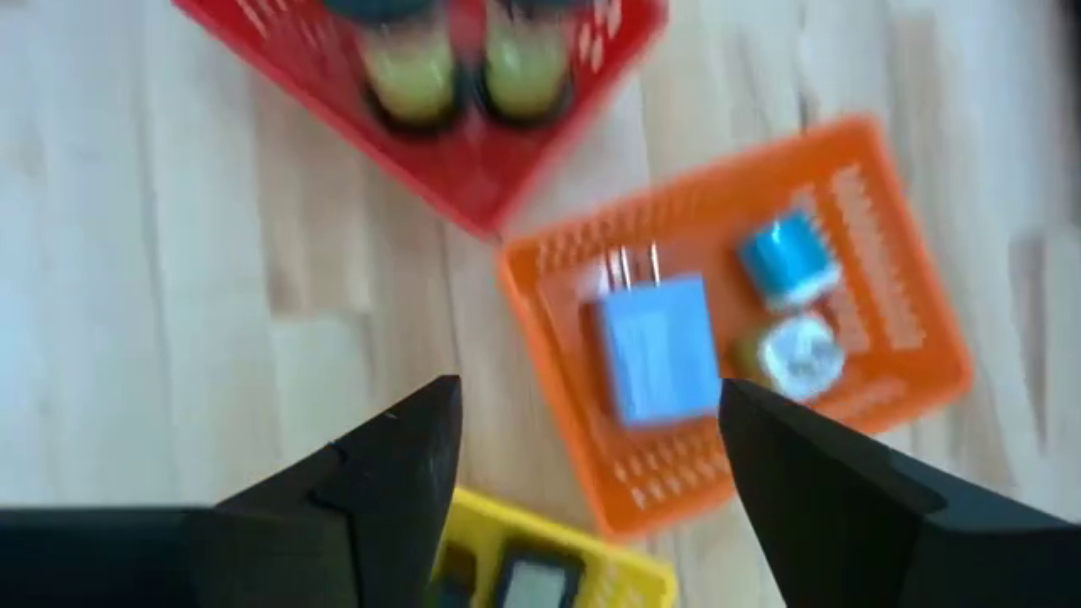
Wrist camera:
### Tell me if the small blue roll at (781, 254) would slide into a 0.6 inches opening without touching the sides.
No

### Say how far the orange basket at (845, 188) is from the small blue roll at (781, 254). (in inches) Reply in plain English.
That's roughly 1.4 inches.

